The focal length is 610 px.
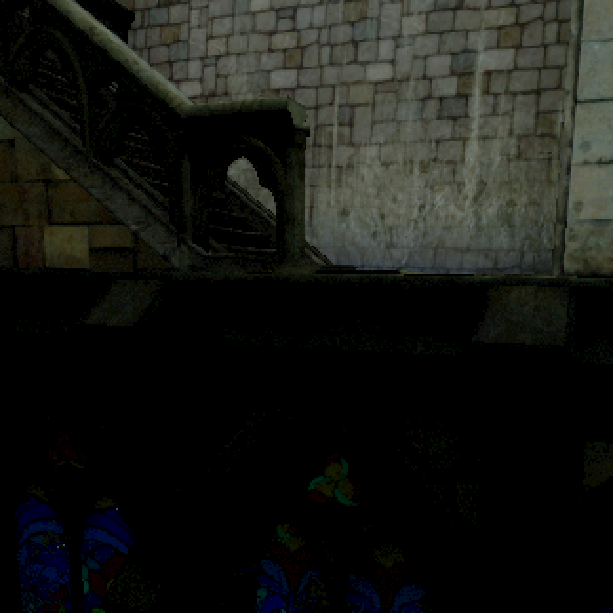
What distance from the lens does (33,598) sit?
7.61 metres

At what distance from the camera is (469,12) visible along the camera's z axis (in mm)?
10042

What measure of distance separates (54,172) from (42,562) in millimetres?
5025

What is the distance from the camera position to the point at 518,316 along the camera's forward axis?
392 cm

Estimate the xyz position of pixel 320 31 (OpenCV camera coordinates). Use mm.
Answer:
(313, -4457, 11068)

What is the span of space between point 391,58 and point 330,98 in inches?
45.7

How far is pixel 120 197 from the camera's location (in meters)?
5.67

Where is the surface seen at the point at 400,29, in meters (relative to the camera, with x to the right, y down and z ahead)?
(1.57, -4.31, 10.49)

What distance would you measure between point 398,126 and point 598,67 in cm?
493

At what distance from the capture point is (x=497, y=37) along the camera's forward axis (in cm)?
982

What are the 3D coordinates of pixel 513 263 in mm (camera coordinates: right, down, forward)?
(3213, -604, 9365)

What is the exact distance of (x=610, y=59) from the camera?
5.55 m

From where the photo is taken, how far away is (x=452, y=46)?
1010 cm

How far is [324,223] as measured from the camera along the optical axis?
35.2ft

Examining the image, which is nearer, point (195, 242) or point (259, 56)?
point (195, 242)

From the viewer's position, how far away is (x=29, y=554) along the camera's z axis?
788 cm

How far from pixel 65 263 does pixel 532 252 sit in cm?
659

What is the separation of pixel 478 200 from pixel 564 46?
2.45 metres

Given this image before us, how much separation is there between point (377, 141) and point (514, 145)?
86.9 inches
